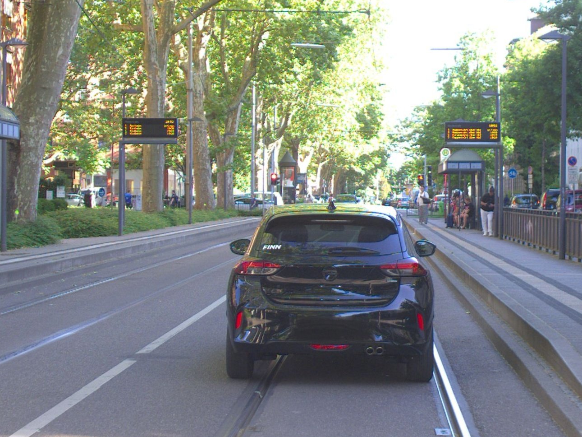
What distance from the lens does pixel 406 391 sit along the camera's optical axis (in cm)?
1203

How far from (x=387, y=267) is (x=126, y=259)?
2076 cm

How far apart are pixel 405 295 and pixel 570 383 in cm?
140

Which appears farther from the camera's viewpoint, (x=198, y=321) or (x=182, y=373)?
(x=198, y=321)

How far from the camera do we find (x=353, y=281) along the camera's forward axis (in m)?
11.8

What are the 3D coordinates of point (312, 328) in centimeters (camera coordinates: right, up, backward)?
(16, -82, -1169)

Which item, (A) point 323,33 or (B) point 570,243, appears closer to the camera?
(B) point 570,243

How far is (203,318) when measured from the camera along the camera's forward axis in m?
18.7

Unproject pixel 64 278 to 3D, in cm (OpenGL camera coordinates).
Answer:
(-381, -101, -2604)

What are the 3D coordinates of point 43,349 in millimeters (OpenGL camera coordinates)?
(-2438, -1279, -15291)

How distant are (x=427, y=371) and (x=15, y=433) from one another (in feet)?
11.9

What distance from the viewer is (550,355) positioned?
13.3 m

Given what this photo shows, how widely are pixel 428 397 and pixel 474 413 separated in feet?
3.45

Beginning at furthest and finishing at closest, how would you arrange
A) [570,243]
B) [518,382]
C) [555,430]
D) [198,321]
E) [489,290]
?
1. [570,243]
2. [489,290]
3. [198,321]
4. [518,382]
5. [555,430]

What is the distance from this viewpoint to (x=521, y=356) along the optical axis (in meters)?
13.8

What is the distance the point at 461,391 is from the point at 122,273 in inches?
698

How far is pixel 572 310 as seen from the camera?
52.8ft

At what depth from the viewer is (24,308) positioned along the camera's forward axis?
68.0ft

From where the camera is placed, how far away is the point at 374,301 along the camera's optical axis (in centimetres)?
1173

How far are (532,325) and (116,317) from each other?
594 cm

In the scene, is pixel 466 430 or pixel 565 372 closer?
pixel 466 430

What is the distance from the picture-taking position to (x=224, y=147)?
7981 centimetres

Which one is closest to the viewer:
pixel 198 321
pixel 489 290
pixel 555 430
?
pixel 555 430
